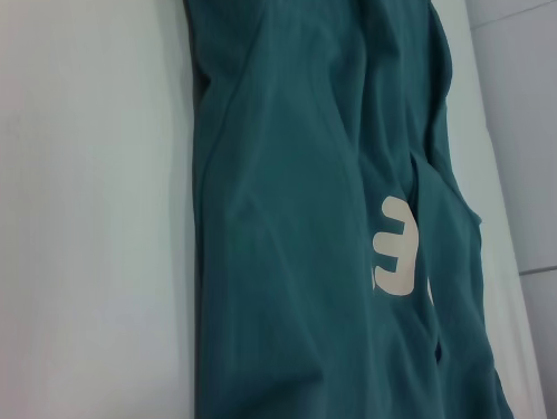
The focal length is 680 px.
Q1. Can you tell how far the surface at [59, 346] is from the camera? Tell me briefly.
A1. The surface at [59, 346] sits about 158 millimeters away.

Q2. Can you tell how far the surface at [103, 393] is from the camera? Tell me briefly.
A2. The surface at [103, 393] sits about 168 millimeters away.

Q3. Can you tell how far the surface at [521, 393] is from the camera? Tell me briefly.
A3. The surface at [521, 393] sits about 716 millimeters away.

